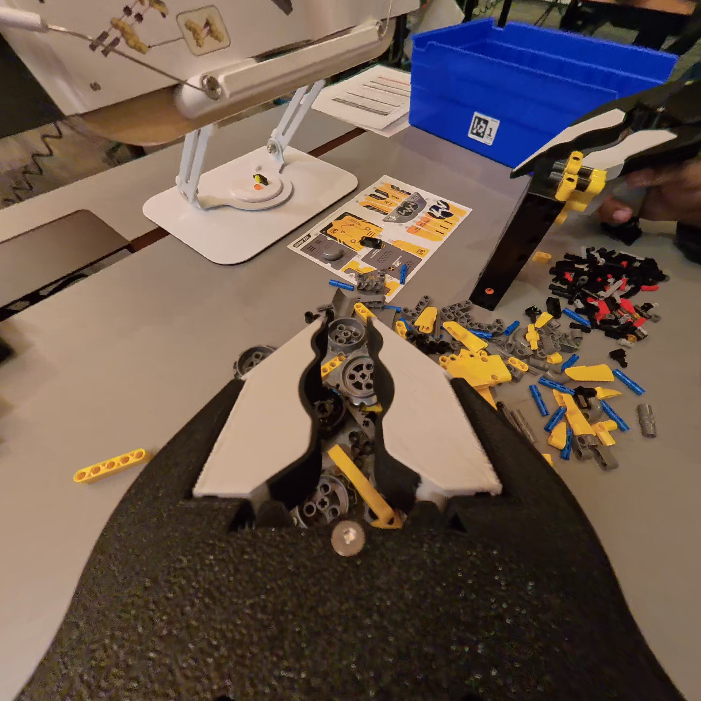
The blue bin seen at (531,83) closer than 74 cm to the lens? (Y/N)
Y

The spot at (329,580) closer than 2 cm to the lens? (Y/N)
N

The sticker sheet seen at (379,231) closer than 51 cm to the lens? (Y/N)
Y

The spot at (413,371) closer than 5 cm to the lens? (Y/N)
N

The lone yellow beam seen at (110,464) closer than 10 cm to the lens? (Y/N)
N

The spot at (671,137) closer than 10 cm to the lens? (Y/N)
N

